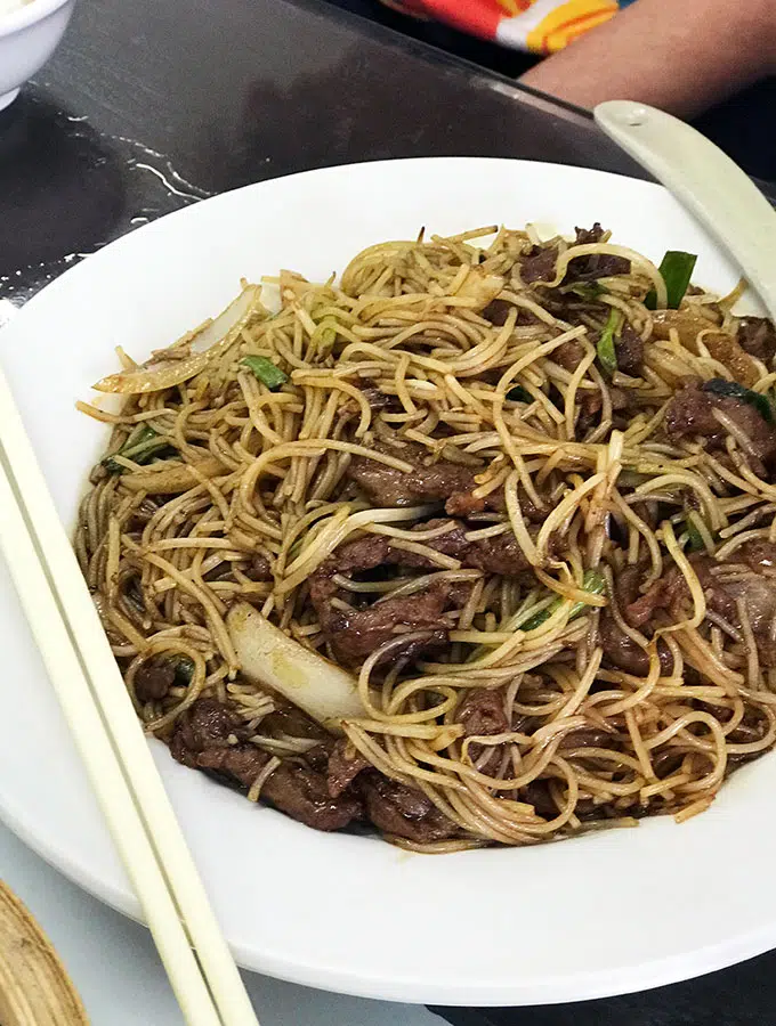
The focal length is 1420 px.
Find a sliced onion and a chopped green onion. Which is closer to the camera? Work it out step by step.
Sliced onion: at (197, 349), depth: about 50.9 cm
Chopped green onion: at (578, 608), depth: about 43.6 cm
Comparison: 43.6 < 50.9
Closer to the camera: chopped green onion
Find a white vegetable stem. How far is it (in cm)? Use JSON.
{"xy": [292, 668], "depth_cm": 43.5}
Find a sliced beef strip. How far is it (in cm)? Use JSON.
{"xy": [411, 607], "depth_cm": 43.2}
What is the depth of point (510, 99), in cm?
66.3
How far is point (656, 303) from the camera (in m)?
0.50
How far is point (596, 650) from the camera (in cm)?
44.1
